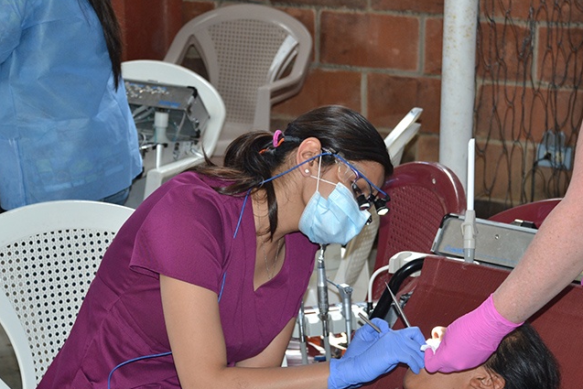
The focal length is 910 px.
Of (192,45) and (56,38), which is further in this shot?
(192,45)

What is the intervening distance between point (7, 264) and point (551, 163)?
101 inches

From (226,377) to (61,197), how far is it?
1.12 meters

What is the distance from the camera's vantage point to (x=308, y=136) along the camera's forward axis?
5.54ft

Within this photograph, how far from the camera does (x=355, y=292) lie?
2868mm

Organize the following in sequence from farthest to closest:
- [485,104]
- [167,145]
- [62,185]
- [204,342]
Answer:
1. [485,104]
2. [167,145]
3. [62,185]
4. [204,342]

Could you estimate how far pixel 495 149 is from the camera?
394cm

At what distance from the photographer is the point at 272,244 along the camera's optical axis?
177 cm

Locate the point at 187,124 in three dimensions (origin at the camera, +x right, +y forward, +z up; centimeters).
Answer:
(-35, 310, 24)

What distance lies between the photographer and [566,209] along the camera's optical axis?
3.85 ft

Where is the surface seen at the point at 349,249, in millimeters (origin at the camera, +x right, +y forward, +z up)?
(161, 2524, -153)

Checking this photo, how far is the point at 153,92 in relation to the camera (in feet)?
10.5

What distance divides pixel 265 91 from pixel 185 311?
92.0 inches

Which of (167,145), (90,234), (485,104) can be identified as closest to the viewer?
(90,234)

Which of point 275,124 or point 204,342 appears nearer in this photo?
point 204,342

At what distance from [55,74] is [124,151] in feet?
0.97

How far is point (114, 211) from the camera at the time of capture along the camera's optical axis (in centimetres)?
208

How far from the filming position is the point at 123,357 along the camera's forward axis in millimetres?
1710

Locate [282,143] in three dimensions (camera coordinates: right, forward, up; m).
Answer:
(-0.02, 1.72, 0.10)

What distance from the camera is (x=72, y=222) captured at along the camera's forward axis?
2.06 metres

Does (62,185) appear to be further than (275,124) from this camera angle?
No

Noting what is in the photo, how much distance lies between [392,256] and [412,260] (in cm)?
34

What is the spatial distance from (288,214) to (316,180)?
0.10m
